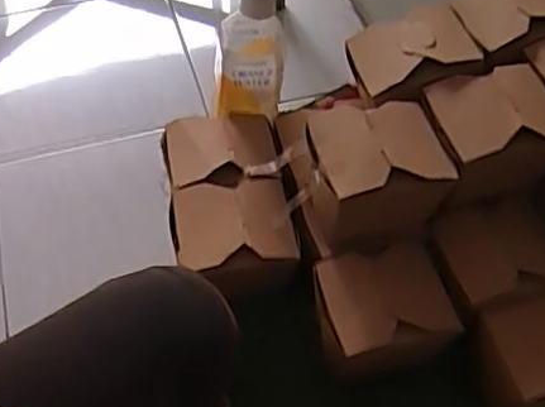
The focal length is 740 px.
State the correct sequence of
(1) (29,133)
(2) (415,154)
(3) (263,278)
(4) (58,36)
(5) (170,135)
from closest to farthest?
(2) (415,154)
(3) (263,278)
(5) (170,135)
(4) (58,36)
(1) (29,133)

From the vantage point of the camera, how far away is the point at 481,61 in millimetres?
603

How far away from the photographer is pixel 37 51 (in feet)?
5.905

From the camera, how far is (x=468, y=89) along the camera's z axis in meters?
0.601

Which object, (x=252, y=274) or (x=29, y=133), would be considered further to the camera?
(x=29, y=133)

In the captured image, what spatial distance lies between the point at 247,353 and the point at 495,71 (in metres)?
0.316

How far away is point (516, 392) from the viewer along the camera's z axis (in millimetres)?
567

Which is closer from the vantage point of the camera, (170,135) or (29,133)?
(170,135)

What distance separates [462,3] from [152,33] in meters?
1.248

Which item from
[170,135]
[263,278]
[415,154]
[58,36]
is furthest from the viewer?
[58,36]

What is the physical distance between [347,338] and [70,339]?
0.206 m

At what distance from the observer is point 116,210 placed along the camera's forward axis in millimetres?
1397

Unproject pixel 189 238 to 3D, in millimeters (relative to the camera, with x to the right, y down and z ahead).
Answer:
(-71, 29, 624)

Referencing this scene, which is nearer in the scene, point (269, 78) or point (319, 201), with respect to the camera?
point (319, 201)

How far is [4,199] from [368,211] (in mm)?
970

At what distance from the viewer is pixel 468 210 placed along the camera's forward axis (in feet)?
2.064

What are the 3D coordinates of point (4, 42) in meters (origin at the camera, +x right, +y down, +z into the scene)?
(-0.615, -0.369, 1.641)

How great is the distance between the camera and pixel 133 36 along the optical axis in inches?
71.96

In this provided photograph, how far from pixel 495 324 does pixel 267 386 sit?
198mm

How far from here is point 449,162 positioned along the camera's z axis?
0.572 m

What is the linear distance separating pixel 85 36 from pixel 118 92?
201 mm

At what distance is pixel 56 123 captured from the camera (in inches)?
77.26

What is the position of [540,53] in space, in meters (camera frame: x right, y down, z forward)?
(0.228, -0.128, 0.633)
